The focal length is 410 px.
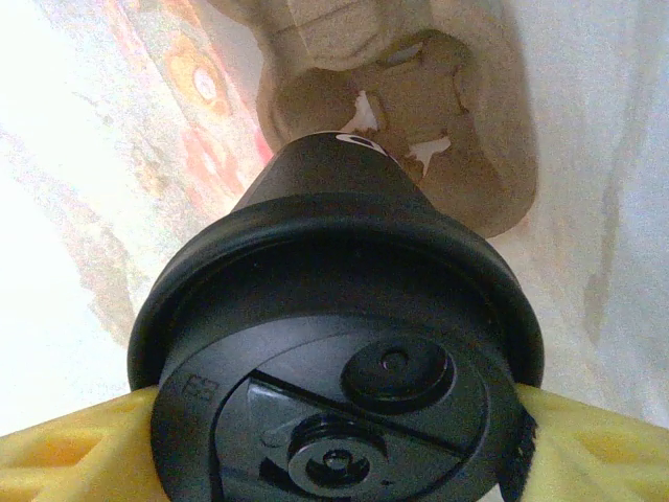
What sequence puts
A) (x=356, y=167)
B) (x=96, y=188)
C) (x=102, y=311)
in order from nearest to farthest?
(x=356, y=167) < (x=96, y=188) < (x=102, y=311)

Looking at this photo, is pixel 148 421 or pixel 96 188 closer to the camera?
pixel 148 421

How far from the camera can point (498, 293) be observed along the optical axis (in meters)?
0.08

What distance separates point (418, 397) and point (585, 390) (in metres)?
0.32

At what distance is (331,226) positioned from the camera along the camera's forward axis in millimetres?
69

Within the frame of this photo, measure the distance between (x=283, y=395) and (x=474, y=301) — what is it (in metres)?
0.04

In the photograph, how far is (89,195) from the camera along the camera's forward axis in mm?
248

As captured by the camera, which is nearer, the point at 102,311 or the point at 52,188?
the point at 52,188

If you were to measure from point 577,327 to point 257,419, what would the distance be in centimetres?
28.2

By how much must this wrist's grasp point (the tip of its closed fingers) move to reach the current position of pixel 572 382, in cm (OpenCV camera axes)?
(18.6, 6.5, 22.2)

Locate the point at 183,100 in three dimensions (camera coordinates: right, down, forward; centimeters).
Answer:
(-7.4, -7.7, 20.8)

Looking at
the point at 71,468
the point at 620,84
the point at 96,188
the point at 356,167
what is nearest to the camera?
the point at 71,468

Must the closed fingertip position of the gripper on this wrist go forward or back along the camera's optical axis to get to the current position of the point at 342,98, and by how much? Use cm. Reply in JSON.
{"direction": "forward", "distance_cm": 9.9}

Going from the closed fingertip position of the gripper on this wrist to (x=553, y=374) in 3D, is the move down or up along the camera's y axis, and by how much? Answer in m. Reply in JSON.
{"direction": "down", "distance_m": 0.059}

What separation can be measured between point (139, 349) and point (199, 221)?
0.18 metres

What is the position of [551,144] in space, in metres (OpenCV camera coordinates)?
(0.113, -0.055, 0.207)

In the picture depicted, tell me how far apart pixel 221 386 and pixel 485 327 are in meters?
0.05

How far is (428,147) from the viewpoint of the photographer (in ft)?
0.67

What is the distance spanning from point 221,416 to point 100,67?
0.652 ft

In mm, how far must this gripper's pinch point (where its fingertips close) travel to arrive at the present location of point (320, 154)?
73

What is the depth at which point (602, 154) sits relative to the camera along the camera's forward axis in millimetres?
208

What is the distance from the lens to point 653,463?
6.1cm

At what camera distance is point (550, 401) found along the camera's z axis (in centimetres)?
7.9

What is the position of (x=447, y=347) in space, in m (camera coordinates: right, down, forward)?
(0.020, 0.016, 0.068)

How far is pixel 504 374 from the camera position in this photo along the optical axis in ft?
0.23

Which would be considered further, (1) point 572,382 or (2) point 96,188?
(1) point 572,382

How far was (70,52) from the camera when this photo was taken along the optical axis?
0.20 m
